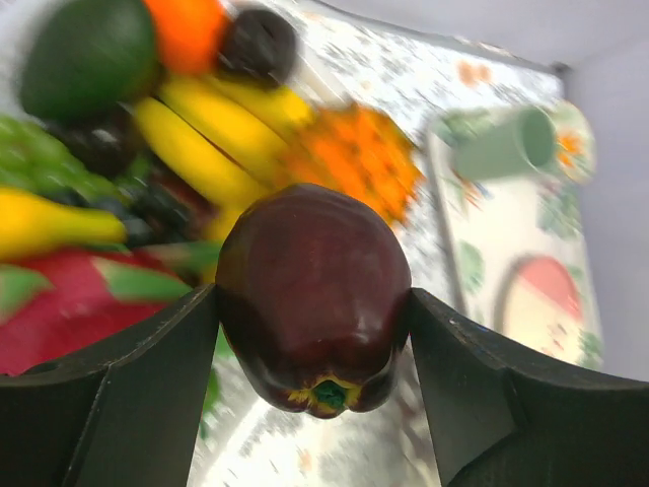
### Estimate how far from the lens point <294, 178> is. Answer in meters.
0.248

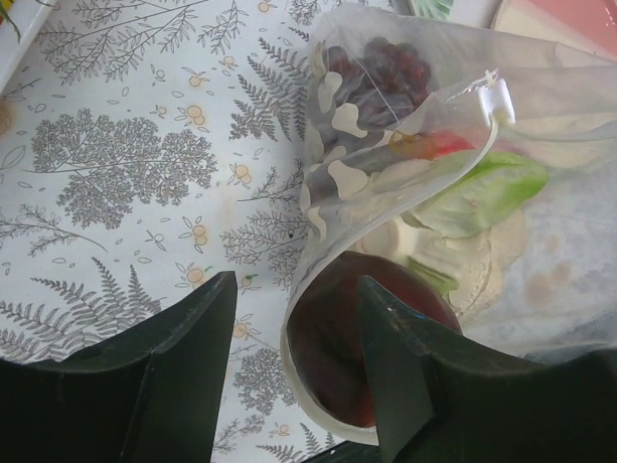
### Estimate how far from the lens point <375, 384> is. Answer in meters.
0.113

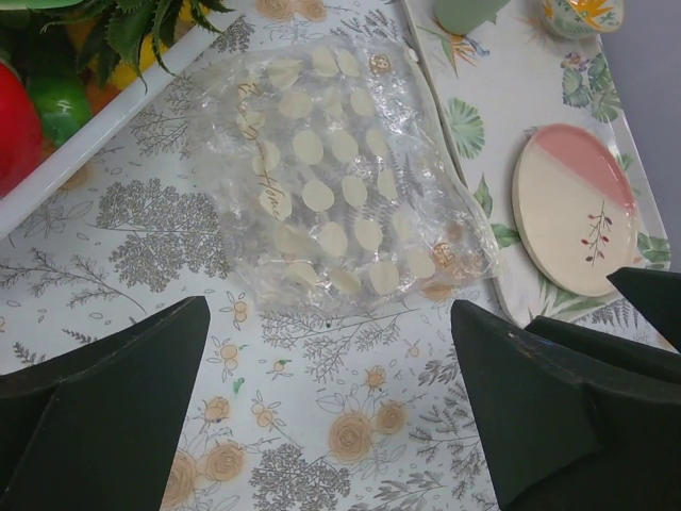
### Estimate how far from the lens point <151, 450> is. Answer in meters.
0.107

